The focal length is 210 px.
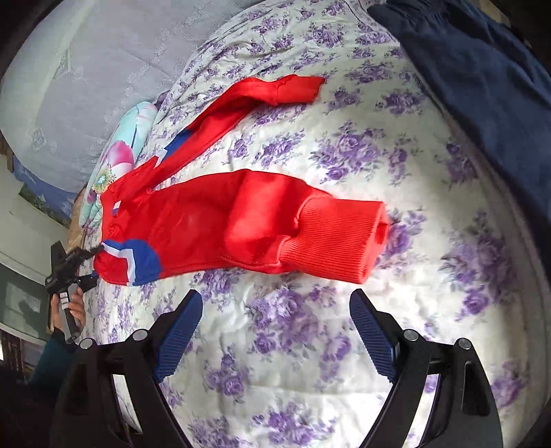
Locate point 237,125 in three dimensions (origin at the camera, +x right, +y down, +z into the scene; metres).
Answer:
(-0.065, -0.180, 0.312)

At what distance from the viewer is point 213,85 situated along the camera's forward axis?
442 mm

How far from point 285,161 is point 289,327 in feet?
0.550

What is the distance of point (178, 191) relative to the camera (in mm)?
285

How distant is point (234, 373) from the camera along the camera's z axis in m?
0.155

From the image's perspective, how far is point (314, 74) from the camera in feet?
0.899

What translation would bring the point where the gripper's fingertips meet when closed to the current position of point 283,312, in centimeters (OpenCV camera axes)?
(0.4, 2.4, 3.1)

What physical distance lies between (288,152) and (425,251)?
17.3cm

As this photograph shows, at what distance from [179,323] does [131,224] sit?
15.53 inches

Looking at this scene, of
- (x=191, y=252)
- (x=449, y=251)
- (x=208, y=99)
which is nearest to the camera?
(x=449, y=251)

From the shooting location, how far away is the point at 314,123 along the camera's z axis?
0.225 meters

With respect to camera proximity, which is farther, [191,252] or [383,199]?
[191,252]

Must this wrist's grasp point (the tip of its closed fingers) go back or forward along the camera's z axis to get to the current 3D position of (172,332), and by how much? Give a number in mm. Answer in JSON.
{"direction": "back", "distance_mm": 56}

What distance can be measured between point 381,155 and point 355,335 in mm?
151

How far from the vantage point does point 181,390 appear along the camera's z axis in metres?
0.168

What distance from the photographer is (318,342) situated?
0.137 m

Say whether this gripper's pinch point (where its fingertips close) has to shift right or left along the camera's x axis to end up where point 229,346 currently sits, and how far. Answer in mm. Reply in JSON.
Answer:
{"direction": "left", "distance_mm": 44}

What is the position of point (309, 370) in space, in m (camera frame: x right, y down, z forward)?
(0.024, 0.099, 0.130)

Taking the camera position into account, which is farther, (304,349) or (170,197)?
(170,197)

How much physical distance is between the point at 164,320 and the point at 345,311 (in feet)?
0.374

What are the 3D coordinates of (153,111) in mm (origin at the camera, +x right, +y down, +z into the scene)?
(-463, -463, 598)

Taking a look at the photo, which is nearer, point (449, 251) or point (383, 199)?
point (449, 251)

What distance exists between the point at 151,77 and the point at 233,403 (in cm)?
89.8

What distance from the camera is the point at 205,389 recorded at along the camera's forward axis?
158 millimetres

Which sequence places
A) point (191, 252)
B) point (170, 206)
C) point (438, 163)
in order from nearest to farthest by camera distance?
point (438, 163) → point (191, 252) → point (170, 206)

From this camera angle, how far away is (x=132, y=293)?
0.992 feet

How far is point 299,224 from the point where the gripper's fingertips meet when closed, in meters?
0.049
